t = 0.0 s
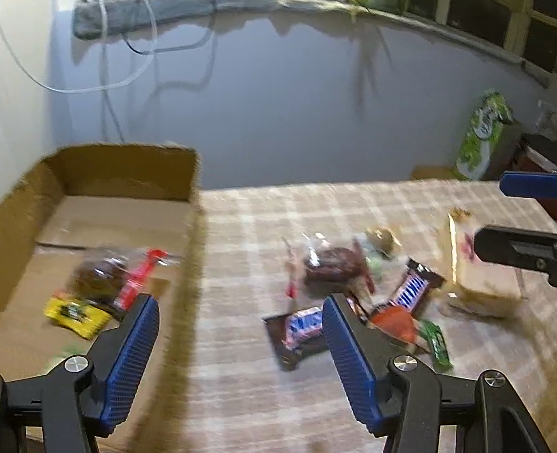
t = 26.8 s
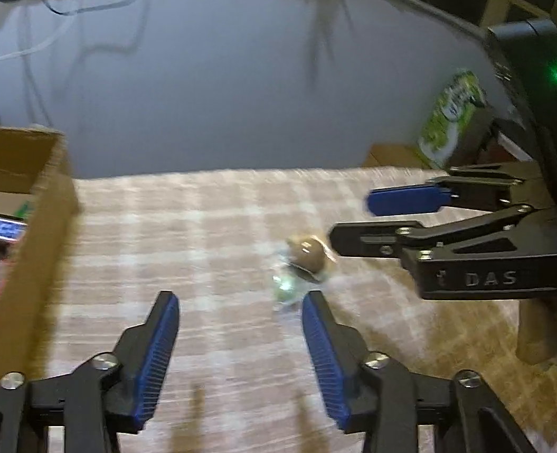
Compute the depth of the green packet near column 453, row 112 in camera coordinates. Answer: 78.5 centimetres.
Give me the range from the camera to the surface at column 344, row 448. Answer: 15.6 centimetres.
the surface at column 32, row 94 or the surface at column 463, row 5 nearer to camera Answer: The surface at column 32, row 94.
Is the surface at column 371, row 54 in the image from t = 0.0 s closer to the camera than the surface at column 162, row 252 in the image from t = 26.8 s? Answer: No.
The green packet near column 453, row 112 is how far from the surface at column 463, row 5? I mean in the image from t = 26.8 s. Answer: 113.3 centimetres.
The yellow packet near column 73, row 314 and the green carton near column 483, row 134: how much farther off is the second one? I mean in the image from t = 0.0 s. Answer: 62.7 centimetres.
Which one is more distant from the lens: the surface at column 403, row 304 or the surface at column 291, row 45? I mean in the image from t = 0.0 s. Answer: The surface at column 291, row 45.
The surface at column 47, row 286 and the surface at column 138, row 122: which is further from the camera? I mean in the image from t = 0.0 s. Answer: The surface at column 138, row 122.
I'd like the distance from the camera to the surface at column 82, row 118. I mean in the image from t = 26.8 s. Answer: 56.9 centimetres.
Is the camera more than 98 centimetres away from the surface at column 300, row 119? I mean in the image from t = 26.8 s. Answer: No.
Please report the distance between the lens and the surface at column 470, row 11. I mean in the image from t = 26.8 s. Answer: 129.7 centimetres.
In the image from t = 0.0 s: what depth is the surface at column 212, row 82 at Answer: 65.1 centimetres.
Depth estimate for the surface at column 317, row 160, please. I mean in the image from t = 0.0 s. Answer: 85.5 centimetres.
